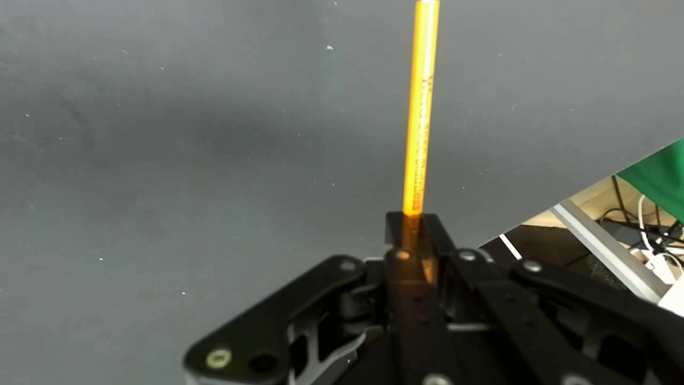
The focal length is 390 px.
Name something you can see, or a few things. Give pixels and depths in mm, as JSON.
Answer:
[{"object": "stick", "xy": [419, 114], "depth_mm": 142}]

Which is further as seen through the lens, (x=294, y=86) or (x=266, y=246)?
(x=266, y=246)

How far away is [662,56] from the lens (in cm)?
29.7

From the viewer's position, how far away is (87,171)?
0.282 metres

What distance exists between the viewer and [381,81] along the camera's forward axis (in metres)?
0.276

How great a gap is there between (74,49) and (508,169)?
1.065 feet

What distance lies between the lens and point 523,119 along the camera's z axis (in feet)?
1.014

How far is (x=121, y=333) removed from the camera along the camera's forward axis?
376 mm

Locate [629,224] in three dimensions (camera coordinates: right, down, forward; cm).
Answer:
(97.9, 10.3, 134.8)

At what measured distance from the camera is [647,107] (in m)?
0.319

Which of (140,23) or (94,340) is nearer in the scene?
(140,23)

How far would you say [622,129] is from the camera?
326mm

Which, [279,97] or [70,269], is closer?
[279,97]

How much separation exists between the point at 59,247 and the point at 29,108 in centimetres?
11.7

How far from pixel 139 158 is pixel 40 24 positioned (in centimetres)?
9.5

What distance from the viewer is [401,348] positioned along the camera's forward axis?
0.256 feet

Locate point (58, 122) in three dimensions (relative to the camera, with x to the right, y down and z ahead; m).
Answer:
(-0.190, -0.048, 0.261)

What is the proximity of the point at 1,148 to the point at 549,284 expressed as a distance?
1.091 feet
